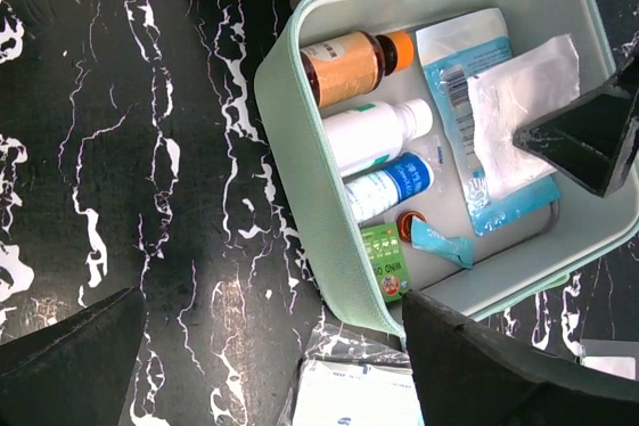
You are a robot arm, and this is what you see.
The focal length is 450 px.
How far laterally do the gripper fingers have to travel to be aligned with the white bottle near (369, 134)? In cm, please. 6.5 cm to the right
Distance the end effector must still advance to draw even with the white bottle near (369, 134)? In cm, please. 17.3 cm
